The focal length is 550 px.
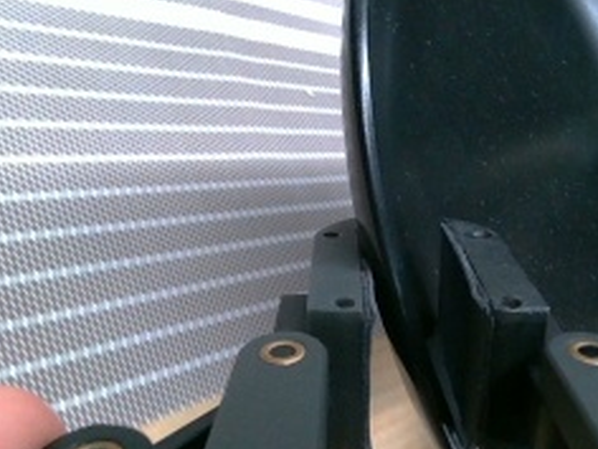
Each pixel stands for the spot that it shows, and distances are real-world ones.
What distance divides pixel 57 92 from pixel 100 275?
66mm

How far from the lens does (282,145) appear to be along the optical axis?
254 mm

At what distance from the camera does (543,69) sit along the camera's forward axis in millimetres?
191

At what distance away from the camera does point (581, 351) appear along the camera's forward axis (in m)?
0.068

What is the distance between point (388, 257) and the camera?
90mm

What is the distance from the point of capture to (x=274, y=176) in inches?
9.59

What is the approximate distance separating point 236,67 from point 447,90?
12.2cm

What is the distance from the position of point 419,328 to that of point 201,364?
0.375 ft

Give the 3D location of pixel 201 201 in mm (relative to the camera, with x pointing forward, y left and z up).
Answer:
(215, 36, 9)

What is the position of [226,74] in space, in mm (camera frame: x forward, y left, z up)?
(250, 31, 66)

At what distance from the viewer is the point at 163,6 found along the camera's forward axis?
24.3 cm

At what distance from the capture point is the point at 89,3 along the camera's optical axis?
22.0cm

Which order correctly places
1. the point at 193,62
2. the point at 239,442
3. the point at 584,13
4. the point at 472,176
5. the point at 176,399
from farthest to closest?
the point at 193,62 > the point at 584,13 > the point at 176,399 > the point at 472,176 > the point at 239,442

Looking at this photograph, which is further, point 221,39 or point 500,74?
point 221,39

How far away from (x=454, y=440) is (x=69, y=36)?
19.2cm

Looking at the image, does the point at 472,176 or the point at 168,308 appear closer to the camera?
the point at 472,176

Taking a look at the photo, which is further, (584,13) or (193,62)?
(193,62)

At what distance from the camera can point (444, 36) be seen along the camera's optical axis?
0.547 feet

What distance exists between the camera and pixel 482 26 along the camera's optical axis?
0.178m

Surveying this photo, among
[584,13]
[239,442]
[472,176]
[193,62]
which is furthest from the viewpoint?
[193,62]

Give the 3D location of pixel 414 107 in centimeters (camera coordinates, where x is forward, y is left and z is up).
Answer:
(14.7, -3.1, 3.1)

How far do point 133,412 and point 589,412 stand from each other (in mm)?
144
